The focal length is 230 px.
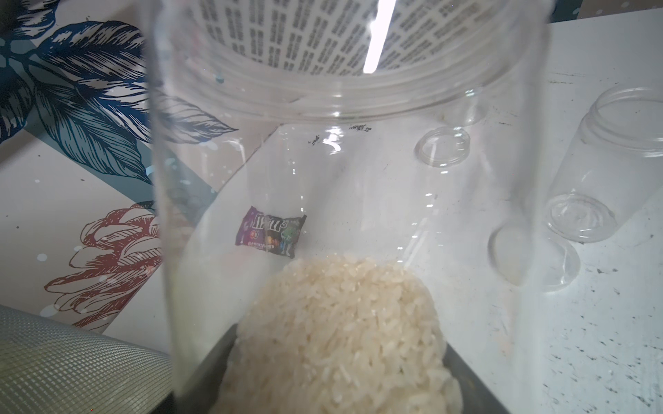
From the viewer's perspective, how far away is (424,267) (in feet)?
0.839

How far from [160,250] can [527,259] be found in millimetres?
584

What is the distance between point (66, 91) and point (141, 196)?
0.171 metres

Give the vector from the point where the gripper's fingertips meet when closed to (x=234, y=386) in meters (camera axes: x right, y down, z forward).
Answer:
(-0.025, -0.005, -0.034)

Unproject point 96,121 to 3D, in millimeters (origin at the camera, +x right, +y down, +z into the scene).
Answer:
(-367, -118, 365)

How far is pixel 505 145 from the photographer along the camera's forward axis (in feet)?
1.004

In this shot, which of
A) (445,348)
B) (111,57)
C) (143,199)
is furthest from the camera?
(143,199)

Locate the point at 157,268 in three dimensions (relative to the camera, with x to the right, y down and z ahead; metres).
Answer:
(-0.346, 0.125, 0.468)

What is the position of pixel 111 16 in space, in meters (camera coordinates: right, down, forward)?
(-0.332, -0.264, 0.352)

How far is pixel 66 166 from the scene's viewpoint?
13.83 inches

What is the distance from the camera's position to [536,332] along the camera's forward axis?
0.195 metres

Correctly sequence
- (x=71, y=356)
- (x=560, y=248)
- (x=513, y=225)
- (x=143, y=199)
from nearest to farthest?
(x=71, y=356) < (x=560, y=248) < (x=513, y=225) < (x=143, y=199)

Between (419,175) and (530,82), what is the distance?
0.715 feet

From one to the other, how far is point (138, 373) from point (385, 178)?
14.02 inches

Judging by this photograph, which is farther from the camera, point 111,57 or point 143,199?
point 143,199

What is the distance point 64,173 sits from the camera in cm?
35.1

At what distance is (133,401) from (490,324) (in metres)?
0.327

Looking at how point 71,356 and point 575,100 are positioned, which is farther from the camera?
point 575,100

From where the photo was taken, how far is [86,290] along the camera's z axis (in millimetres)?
395

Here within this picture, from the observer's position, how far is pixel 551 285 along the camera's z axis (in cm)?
20.8

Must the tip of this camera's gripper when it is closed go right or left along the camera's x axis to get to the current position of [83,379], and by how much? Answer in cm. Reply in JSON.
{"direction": "left", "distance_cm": 20.0}

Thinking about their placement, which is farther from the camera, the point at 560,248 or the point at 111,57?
the point at 111,57

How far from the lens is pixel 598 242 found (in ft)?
0.700

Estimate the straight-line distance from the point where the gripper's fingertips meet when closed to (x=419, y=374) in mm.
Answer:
43

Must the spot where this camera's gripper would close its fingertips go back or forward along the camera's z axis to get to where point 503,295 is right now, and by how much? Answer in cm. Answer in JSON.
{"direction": "forward", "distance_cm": 12.1}

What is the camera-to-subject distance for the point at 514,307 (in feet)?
0.686

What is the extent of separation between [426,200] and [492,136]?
0.427 ft
